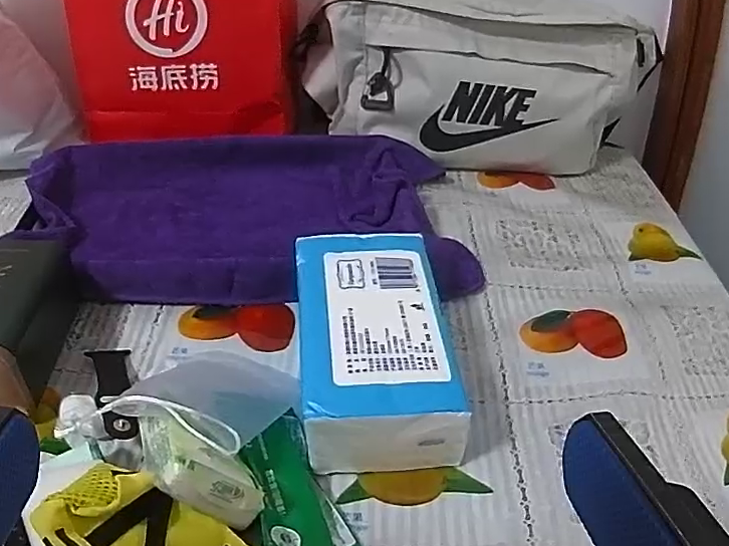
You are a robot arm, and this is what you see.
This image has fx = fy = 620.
If a slot were just wide enough for the blue tissue pack near 381,384 to pass through, could the grey Nike bag near 487,80 pass through it too?
Answer: no
When a scanner sweeps this picture from top to bottom, does it reach the green wipes packet near 302,529 earlier than the blue tissue pack near 381,384?
Answer: no
The left gripper takes the grey Nike bag near 487,80 and the right gripper takes the blue tissue pack near 381,384, both held across their width. Which gripper is opened further, left arm or right arm?
Answer: left arm
